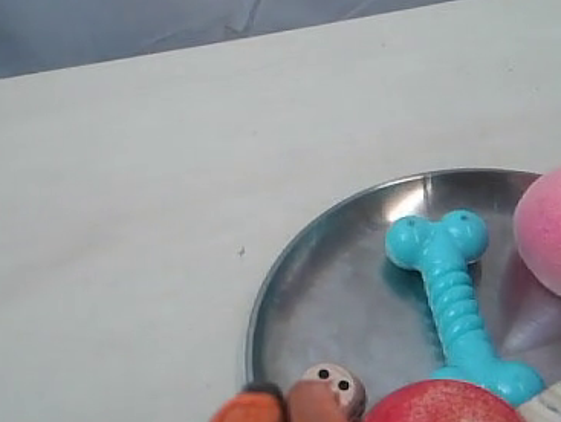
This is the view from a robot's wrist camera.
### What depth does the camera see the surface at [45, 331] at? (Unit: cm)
Roughly 43.0 cm from the viewpoint.

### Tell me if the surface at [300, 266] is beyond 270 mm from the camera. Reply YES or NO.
YES

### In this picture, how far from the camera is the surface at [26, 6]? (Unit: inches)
Roughly 29.3 in from the viewpoint.

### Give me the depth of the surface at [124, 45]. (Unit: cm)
Close to 78.1 cm.

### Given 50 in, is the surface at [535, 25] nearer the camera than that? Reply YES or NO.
YES

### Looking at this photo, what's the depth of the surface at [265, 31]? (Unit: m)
It's about 0.801 m away.

